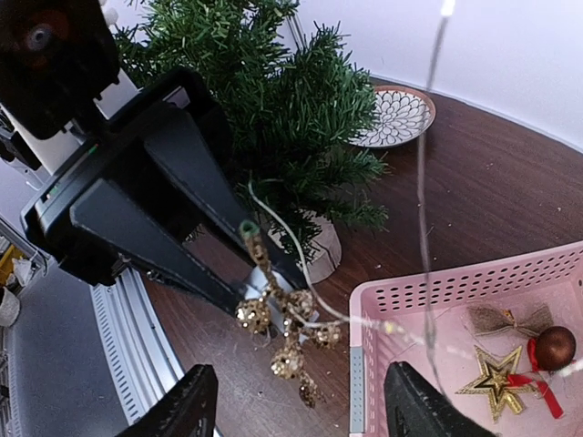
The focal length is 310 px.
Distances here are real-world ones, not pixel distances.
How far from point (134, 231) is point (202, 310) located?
383 millimetres

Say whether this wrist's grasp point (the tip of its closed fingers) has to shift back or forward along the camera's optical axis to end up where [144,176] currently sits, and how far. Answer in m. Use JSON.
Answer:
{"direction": "forward", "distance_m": 0.019}

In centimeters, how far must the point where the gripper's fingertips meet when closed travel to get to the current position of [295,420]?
27.2

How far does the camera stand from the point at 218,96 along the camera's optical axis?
22.4cm

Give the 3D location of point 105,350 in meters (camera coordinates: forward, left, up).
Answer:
(0.433, 0.333, -0.235)

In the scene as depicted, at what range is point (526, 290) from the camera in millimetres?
289

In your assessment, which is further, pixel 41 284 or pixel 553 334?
pixel 41 284

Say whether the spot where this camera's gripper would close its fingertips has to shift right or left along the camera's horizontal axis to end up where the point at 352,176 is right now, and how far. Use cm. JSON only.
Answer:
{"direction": "right", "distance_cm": 4.5}

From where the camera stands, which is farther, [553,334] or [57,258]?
[553,334]

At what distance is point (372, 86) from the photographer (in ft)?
0.784

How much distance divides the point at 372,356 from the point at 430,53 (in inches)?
23.88

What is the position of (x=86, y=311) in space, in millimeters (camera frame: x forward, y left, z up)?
(509, 427, -194)

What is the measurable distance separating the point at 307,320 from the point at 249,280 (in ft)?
0.074

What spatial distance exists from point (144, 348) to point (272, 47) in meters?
0.454

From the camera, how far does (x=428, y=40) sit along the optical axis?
542mm

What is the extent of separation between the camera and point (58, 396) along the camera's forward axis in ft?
1.287

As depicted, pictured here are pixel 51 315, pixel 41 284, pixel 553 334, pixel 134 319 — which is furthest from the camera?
pixel 41 284

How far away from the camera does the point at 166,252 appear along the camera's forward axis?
89 millimetres

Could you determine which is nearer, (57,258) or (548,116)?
(57,258)

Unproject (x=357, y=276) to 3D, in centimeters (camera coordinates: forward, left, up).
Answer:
(39.6, -8.1, -7.9)

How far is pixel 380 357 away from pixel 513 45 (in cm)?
55.4

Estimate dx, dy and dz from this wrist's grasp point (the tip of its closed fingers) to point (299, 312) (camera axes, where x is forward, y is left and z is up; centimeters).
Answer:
(0.1, 0.1, 2.5)

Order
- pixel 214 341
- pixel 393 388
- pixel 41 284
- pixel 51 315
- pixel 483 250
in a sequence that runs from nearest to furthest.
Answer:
pixel 393 388 < pixel 483 250 < pixel 214 341 < pixel 51 315 < pixel 41 284

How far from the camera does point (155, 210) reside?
0.124 m

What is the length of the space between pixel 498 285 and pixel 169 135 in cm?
34.1

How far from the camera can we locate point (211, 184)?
0.096m

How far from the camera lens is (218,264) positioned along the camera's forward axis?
482 mm
